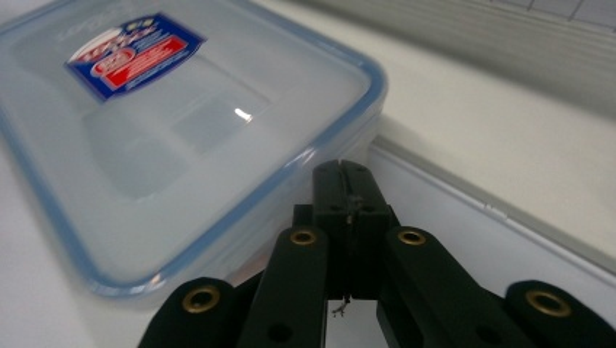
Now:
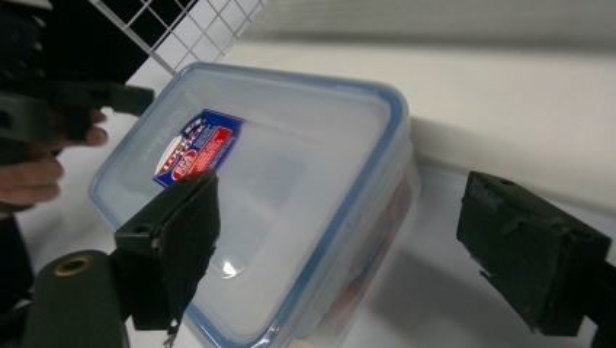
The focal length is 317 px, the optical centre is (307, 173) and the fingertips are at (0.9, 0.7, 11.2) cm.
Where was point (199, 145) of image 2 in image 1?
[141, 47]
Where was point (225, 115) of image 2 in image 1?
[186, 26]
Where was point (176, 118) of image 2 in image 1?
[120, 9]
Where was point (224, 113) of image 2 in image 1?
[185, 24]
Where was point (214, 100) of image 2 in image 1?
[176, 8]
